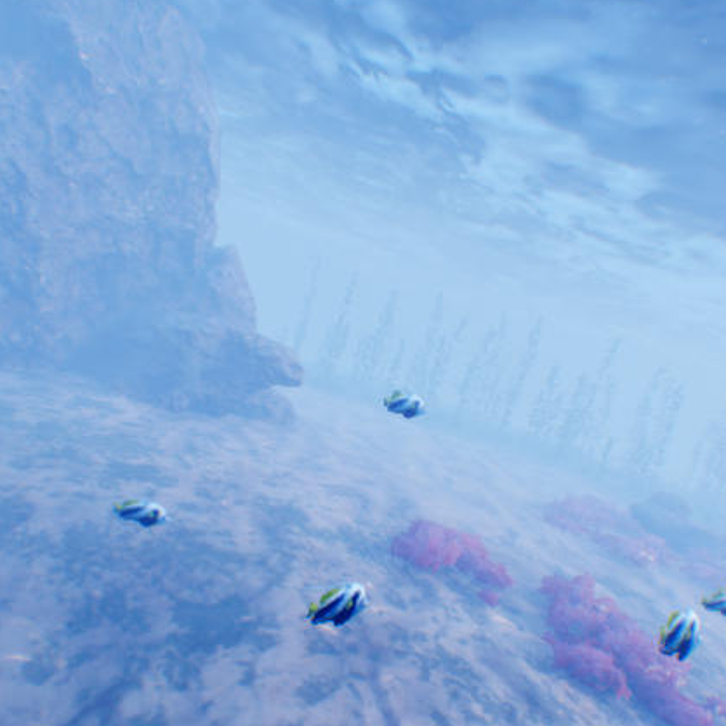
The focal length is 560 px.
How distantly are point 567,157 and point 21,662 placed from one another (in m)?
22.5

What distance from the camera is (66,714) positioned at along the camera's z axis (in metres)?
5.74

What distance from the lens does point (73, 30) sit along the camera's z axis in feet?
56.9

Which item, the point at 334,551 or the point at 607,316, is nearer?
the point at 334,551

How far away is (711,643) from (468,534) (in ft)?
18.9

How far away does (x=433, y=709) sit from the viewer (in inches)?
261

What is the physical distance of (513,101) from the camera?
19.0 meters

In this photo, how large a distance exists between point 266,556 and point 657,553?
14083 mm

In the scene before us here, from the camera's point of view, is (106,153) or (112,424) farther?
(106,153)

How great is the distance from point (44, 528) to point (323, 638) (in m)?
4.87

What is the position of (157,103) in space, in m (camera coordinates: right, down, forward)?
(-6.93, -8.63, 20.06)

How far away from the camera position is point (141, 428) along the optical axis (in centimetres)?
1515

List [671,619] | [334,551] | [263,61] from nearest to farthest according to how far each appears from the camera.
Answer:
[671,619], [334,551], [263,61]

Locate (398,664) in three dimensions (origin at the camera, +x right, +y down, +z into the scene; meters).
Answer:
(0.51, 4.28, 7.42)

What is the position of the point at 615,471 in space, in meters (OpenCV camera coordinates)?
(16.36, 7.15, 34.97)

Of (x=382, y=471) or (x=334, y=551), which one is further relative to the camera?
(x=382, y=471)

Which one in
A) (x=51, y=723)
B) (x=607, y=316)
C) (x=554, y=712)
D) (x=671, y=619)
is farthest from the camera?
(x=607, y=316)

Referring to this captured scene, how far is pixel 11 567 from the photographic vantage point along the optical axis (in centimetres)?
780

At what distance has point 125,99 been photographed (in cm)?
1934

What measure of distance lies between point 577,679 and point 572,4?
14252 mm

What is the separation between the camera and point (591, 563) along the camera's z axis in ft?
48.7

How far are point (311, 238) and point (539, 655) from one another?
6272cm

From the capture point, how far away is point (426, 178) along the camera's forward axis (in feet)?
98.6
